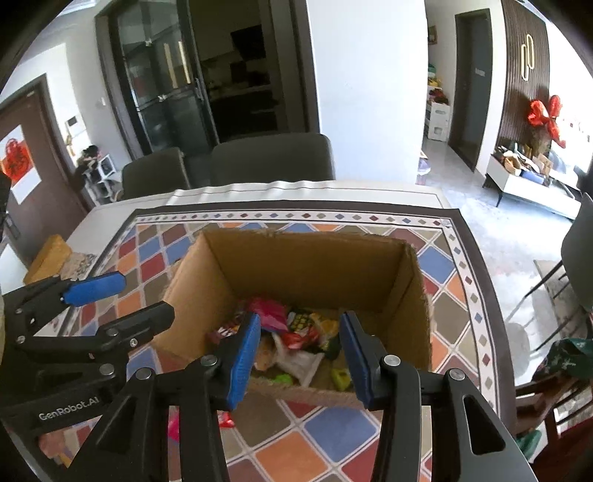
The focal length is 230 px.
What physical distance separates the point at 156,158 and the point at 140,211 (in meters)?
0.256

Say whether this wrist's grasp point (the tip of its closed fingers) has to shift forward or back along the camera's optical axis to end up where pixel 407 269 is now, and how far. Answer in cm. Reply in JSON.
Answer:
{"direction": "forward", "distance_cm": 7.8}

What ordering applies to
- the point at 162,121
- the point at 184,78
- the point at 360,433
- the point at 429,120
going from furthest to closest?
1. the point at 429,120
2. the point at 162,121
3. the point at 184,78
4. the point at 360,433

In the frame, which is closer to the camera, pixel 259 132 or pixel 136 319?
pixel 136 319

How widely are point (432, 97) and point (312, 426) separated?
374.1 cm

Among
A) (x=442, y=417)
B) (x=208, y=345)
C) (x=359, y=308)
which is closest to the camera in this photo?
(x=442, y=417)

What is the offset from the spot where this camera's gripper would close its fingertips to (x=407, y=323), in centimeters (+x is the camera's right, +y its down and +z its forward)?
(10.2, 2.9, 6.7)

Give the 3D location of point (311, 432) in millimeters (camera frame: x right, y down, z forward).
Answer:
(15, 215, 216)

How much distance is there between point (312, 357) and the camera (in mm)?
261

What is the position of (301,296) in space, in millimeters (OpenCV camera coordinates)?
(3, 55, 309)

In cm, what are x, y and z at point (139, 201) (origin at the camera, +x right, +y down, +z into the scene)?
(-59.6, -20.2, 68.1)

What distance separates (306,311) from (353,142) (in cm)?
116.7

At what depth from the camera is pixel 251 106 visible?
2698mm

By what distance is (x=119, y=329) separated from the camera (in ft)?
0.286

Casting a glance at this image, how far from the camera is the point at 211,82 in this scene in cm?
253.1

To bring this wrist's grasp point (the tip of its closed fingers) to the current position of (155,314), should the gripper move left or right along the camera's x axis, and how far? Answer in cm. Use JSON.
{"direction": "left", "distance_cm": 8.6}

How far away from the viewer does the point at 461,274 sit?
0.337 m

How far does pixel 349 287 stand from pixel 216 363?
0.221m

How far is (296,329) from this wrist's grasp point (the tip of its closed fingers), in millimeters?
168

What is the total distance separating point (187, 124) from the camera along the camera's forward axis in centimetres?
131.5

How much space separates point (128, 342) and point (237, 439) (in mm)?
227

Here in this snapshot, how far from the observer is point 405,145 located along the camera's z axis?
3.696 feet

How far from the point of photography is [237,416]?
235 millimetres

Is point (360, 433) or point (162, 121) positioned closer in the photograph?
point (360, 433)

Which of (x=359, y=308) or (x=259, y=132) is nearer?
(x=359, y=308)

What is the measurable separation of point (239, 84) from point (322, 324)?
140.06 inches

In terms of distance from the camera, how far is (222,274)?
0.995ft
